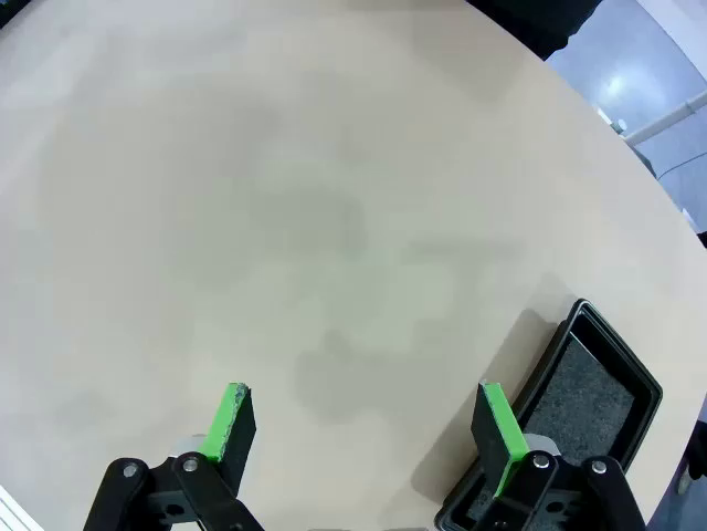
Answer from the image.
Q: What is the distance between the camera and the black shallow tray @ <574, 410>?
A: 0.261 metres, roughly.
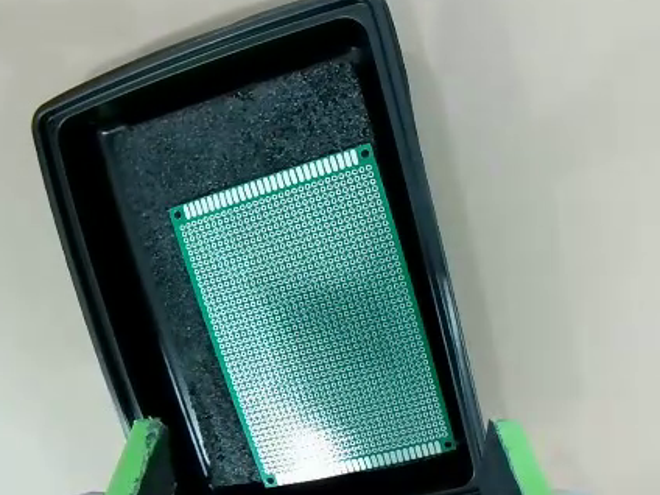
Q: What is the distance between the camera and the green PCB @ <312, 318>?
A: 0.208 metres, roughly.
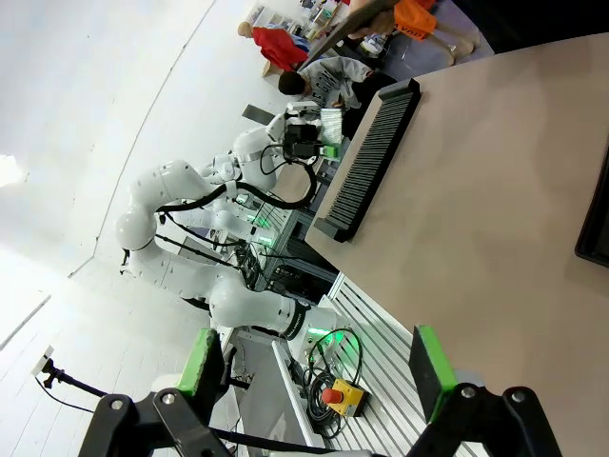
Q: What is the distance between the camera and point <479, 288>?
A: 0.454 metres, roughly.
